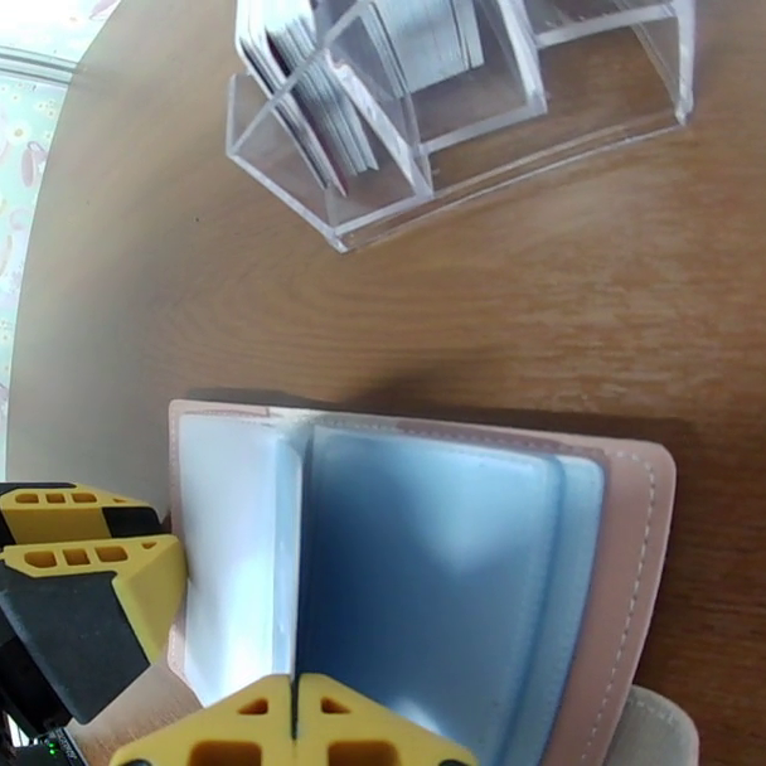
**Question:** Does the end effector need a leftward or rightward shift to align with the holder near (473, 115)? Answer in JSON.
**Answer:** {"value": "right"}

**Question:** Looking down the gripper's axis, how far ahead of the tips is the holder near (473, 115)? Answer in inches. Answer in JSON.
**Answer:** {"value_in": 2.5}

